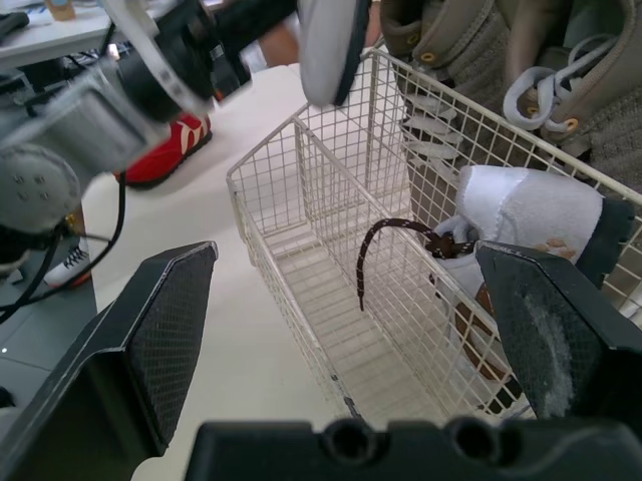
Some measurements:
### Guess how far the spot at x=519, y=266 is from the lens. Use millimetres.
It's about 82 mm away.

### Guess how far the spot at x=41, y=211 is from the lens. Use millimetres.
It's about 239 mm away.

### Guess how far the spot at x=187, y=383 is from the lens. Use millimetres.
It's about 78 mm away.

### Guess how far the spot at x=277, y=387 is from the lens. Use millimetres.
It's about 313 mm away.

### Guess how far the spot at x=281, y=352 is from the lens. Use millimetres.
It's about 336 mm away.

